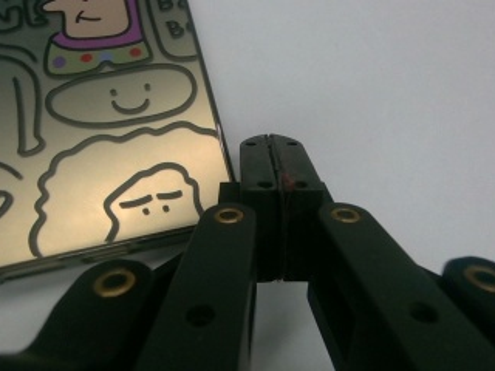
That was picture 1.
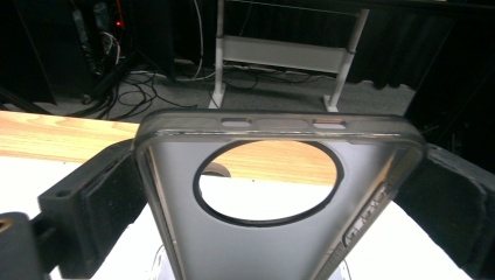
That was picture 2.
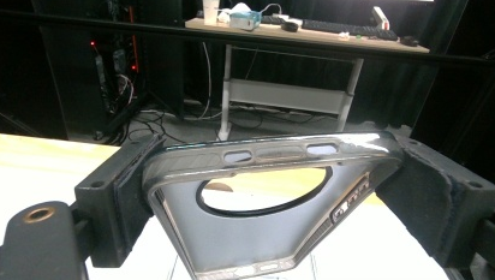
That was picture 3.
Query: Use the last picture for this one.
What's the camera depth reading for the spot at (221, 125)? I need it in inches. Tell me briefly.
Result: About 68.6 inches from the camera.
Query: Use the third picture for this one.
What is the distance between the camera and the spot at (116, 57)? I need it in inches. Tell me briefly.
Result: 69.1 inches.
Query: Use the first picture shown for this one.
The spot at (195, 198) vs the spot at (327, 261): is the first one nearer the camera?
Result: nope
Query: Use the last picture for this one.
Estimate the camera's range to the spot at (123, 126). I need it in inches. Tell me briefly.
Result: That's 68.8 inches.
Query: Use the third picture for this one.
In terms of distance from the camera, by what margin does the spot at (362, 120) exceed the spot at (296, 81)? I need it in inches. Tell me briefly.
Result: My estimate is 17.5 inches.
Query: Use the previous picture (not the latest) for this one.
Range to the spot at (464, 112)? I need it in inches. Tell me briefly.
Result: That's 38.5 inches.
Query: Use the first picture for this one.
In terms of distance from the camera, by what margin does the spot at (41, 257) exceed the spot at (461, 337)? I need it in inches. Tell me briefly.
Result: It's 1.6 inches deeper.
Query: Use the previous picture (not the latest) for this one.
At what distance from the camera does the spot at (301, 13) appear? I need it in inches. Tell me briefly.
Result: Close to 57.1 inches.
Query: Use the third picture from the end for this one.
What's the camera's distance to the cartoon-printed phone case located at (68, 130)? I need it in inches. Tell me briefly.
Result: 4.1 inches or so.
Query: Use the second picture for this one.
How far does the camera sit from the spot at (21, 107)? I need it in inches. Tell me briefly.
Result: The camera is 47.3 inches from the spot at (21, 107).
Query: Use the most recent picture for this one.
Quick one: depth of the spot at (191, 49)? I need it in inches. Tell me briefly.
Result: Estimated at 64.7 inches.
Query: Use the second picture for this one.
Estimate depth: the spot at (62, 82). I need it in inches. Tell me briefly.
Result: 54.4 inches, roughly.
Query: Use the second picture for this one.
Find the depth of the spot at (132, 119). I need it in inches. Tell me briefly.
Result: Close to 57.5 inches.
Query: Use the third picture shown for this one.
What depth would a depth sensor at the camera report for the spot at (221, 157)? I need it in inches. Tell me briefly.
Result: It's about 2.9 inches away.
